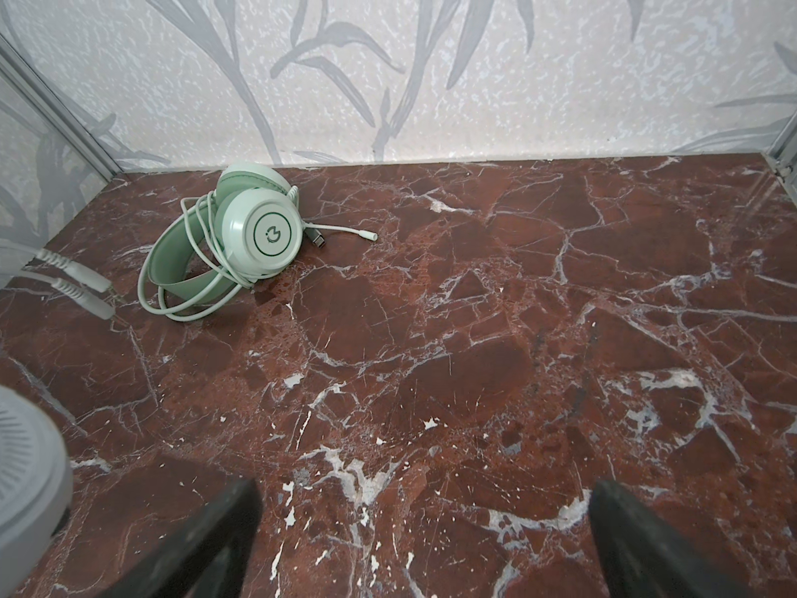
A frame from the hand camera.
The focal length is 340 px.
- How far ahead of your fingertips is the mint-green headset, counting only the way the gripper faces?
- 0.326 m.
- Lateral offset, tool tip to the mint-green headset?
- Left by 0.193 m.
